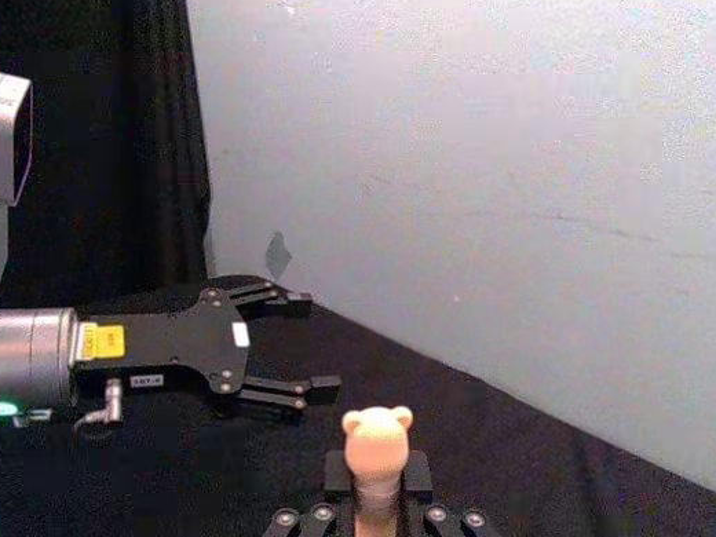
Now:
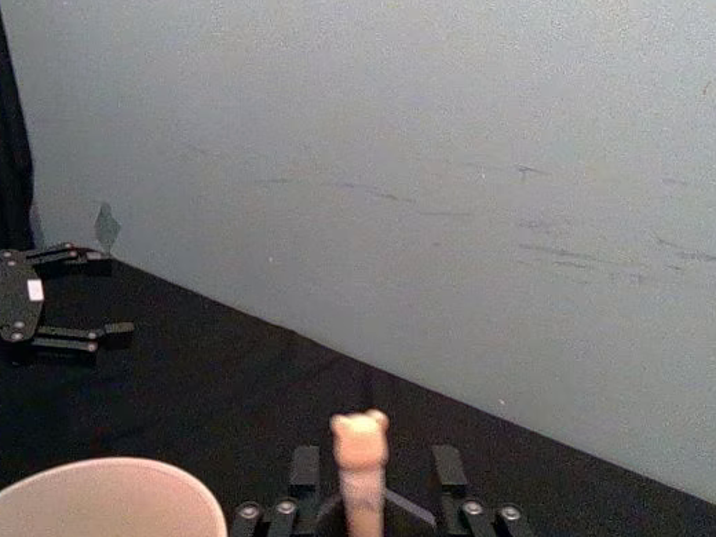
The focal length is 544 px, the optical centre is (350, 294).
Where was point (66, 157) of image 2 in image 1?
[243, 187]
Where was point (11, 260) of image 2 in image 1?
[216, 300]
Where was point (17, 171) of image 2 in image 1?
[196, 201]
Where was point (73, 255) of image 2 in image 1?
[274, 295]
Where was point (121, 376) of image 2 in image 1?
[306, 421]
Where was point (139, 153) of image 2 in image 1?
[317, 183]
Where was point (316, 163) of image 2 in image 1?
[523, 194]
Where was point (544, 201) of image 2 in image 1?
out of view
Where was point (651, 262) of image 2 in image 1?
out of view
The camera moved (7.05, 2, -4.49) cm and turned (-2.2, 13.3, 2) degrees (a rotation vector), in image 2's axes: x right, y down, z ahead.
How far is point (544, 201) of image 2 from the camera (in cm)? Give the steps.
Same point in image 1: out of view, so can't triangulate
Estimated depth ≈ 42.3 cm
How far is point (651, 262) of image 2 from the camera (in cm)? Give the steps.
Same point in image 1: out of view, so can't triangulate
Estimated depth ≈ 38.9 cm
